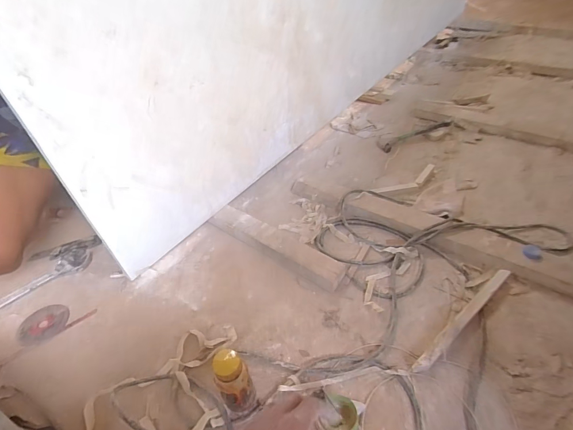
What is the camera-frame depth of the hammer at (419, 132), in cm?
116.0
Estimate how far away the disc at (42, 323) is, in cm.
71.2
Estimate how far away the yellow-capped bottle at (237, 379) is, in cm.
51.7
